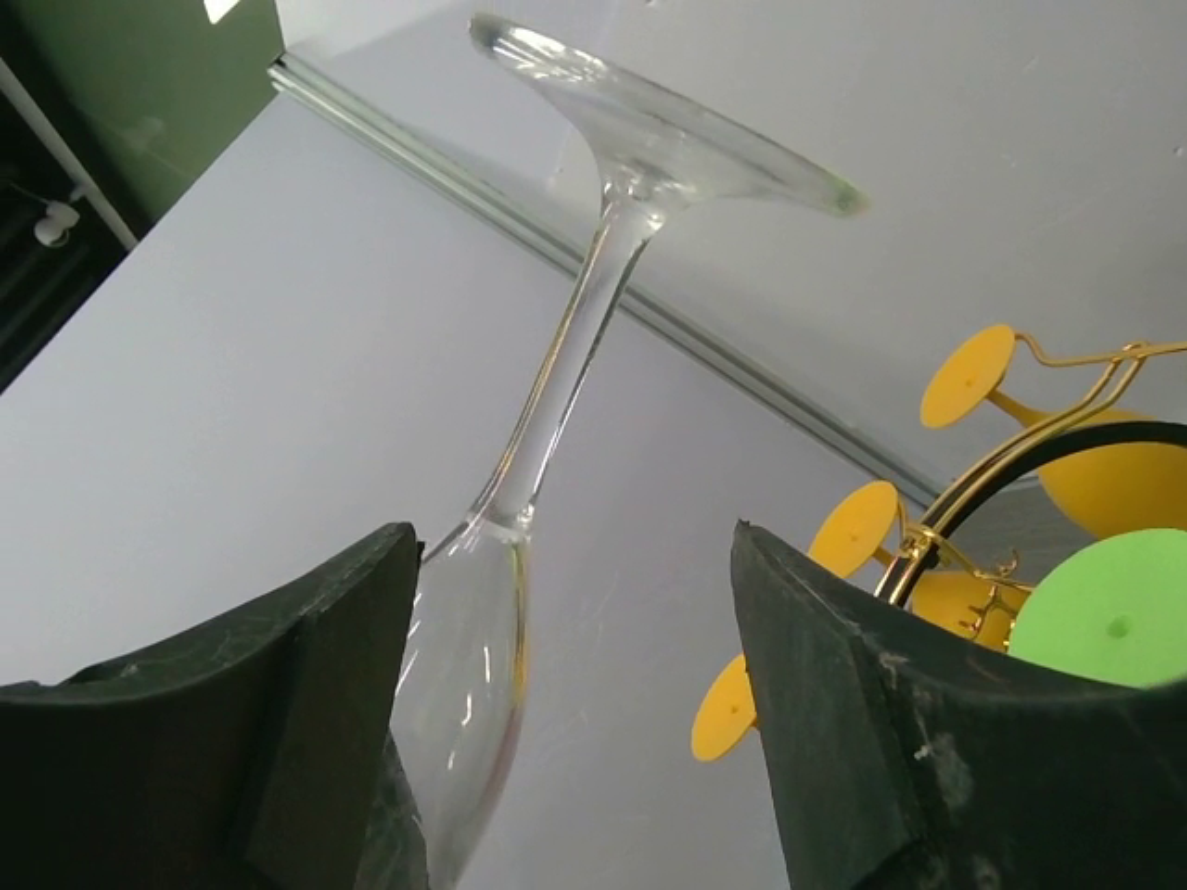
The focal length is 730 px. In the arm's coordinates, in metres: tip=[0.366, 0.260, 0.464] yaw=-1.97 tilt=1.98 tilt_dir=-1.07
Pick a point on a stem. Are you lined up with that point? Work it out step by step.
Stem: pixel (627, 223)
Where the gripper would land, going straight down: (573, 540)
Gap right in the image ≈ 0.055 m
Gap up in the image ≈ -0.019 m (measured in the arm's xy plane; from this camera angle, the point appears above the landing spot)
Image right, in the arm's axes = (cos(yaw), sin(yaw)) = (cos(-1.97), sin(-1.97)) = (-0.389, -0.921)
Image up, in the arm's axes = (-sin(yaw), cos(yaw)) = (0.921, -0.389)
Move = gap right × image right + gap up × image up = 0.055 × (-0.389, -0.921) + (-0.019) × (0.921, -0.389) = (-0.039, -0.043) m
Target = tip + move = (0.366, 0.260) + (-0.039, -0.043) = (0.327, 0.217) m
Distance to move = √((-0.039)² + (-0.043)²) = 0.058 m
Lined up (within 0.02 m)? 0.058 ≥ 0.02, so no
